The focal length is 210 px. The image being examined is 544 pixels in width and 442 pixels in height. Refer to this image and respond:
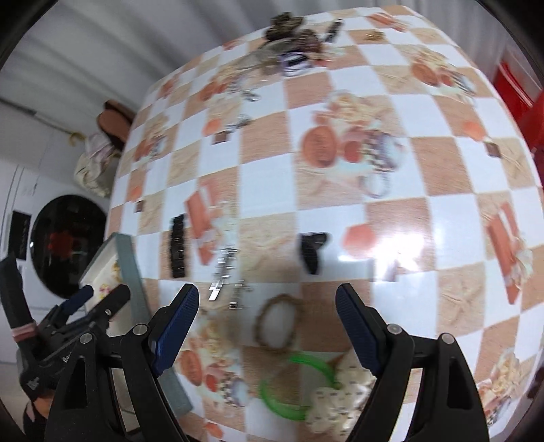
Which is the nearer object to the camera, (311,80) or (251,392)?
(251,392)

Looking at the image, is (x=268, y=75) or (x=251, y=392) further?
(x=268, y=75)

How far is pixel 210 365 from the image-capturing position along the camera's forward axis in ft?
0.659

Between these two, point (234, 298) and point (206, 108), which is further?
point (206, 108)

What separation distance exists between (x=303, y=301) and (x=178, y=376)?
20.8 centimetres

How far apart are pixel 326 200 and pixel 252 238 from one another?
0.268ft

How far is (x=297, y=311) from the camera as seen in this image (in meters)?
0.178

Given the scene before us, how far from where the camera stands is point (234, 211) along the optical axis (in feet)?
0.734

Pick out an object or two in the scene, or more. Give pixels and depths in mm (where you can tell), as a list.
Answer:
- green bangle (289,384)
- cream bow (337,398): 113 mm
- tray (131,265): 270 mm
- brown braided bracelet (277,323)

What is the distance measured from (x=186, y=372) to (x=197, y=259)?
15.3cm

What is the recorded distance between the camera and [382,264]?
156 millimetres

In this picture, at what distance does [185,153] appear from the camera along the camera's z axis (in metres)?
0.279

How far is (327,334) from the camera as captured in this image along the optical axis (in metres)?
0.163

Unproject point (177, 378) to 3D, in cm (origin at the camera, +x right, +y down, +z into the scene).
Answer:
(-12.3, 20.3, 21.6)

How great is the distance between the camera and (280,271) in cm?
19.1

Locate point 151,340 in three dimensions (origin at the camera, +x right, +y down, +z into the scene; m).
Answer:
(-0.045, 0.042, 0.064)

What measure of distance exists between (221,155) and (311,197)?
0.131 meters

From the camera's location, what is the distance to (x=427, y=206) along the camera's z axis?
14.6 centimetres
